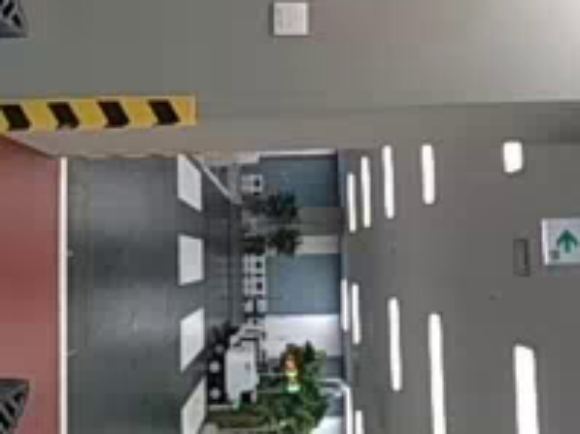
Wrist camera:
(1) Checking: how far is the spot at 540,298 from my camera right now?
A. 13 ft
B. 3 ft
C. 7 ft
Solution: A
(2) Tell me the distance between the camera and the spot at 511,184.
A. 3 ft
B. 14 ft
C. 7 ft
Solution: B
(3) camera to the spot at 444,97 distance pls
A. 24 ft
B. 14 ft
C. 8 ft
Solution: C
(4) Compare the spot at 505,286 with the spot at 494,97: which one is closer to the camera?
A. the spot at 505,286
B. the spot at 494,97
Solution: B
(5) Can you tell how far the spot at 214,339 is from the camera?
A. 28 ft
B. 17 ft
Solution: A
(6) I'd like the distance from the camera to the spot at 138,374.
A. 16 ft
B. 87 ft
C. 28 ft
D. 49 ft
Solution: A
